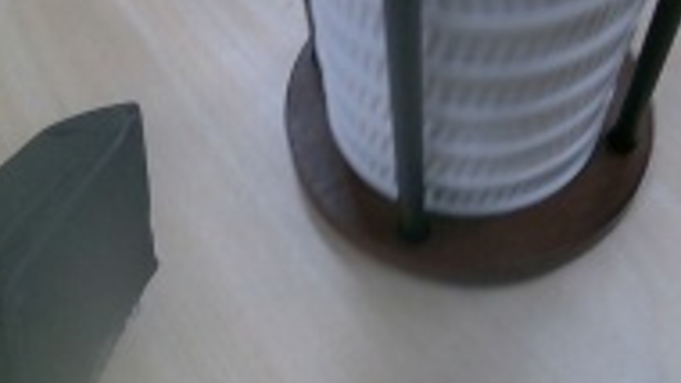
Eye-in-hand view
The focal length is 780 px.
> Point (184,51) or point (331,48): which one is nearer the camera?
point (331,48)
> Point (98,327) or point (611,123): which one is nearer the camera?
point (98,327)
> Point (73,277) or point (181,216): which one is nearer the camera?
point (73,277)
